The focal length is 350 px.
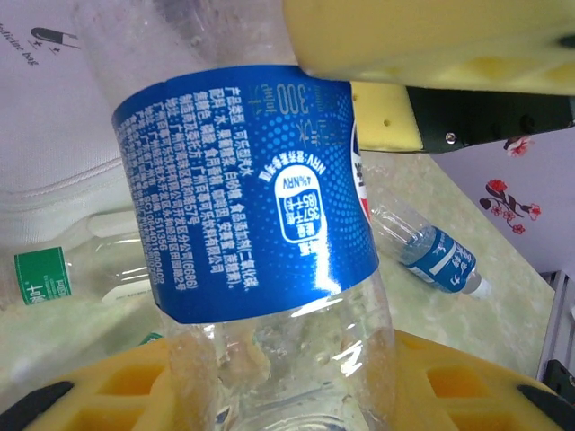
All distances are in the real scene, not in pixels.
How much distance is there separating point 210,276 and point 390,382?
1.57 inches

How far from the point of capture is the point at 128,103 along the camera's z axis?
62mm

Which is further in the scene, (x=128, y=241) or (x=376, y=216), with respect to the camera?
(x=376, y=216)

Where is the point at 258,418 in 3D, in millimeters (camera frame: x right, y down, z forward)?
(-5, 36, 62)

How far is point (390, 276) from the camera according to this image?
1.462ft

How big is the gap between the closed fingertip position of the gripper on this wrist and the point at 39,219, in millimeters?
214

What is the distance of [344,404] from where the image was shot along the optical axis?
0.07 metres

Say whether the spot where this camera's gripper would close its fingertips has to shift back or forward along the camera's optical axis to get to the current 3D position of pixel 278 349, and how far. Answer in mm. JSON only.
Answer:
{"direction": "back", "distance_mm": 34}

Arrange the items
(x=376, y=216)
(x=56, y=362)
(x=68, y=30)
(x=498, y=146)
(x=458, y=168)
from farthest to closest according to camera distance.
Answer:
(x=458, y=168) > (x=498, y=146) > (x=376, y=216) > (x=68, y=30) > (x=56, y=362)

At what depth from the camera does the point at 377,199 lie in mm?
418

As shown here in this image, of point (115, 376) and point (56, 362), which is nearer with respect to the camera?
point (115, 376)

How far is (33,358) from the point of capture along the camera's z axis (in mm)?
247

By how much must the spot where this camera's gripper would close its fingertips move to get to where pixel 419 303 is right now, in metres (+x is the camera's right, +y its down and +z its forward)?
(0.165, 0.081, 0.349)

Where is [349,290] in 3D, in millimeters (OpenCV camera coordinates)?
(11, 14, 64)

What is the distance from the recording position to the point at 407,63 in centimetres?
4.7

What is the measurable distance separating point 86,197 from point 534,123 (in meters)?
0.26

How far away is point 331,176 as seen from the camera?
0.06m

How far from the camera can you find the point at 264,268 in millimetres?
58

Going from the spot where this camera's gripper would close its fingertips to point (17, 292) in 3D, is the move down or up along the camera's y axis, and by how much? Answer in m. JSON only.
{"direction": "down", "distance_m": 0.028}

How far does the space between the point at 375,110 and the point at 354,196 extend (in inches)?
3.51

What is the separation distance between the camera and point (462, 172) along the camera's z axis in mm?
685

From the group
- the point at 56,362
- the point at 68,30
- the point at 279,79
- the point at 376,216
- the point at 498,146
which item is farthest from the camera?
the point at 498,146

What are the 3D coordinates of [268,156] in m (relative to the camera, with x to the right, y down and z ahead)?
(-0.003, -0.009, 0.057)

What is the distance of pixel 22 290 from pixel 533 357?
0.60 meters

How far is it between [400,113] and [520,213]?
63.9 cm

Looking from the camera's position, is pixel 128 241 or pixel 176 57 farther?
pixel 128 241
